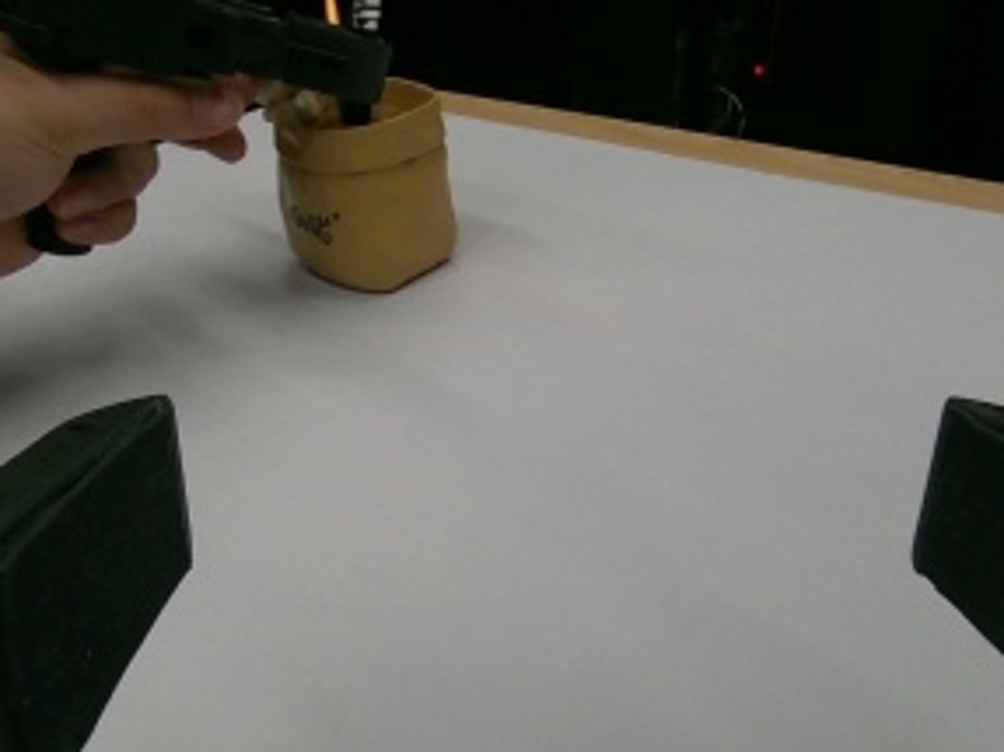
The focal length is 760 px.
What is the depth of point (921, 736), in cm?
16.4
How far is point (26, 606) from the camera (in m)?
0.061
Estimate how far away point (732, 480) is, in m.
0.232
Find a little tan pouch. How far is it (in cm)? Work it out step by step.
Pixel: (365, 190)
Edge pixels: (282, 197), (449, 178)
Span in the image = sqrt((449 - 282)^2 + (197 - 178)^2) = 168 px
Actual span: about 7.6 cm
Distance from the camera = focal length * actual span / span in the image = 760 * 7.6 / 168 = 34.4 cm
